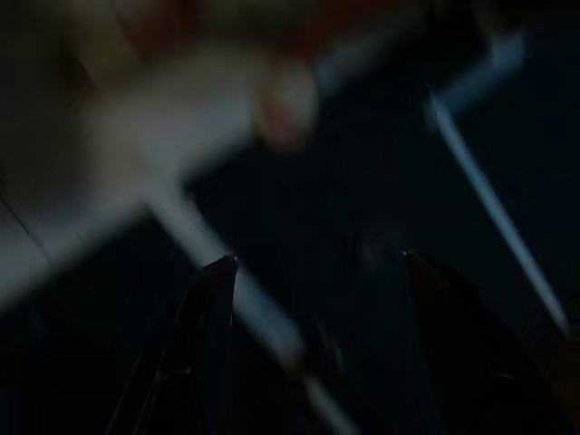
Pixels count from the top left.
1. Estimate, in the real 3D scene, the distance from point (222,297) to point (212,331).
1.4 centimeters.
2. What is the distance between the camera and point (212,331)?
7.9 centimeters.
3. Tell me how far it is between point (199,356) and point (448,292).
5.9 centimeters.
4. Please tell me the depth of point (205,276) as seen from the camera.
10.3 centimeters.
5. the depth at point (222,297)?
9.3 centimeters.
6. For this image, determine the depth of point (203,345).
7.5 centimeters.
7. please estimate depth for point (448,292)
8.9 centimeters.
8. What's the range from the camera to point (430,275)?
9.8 centimeters.
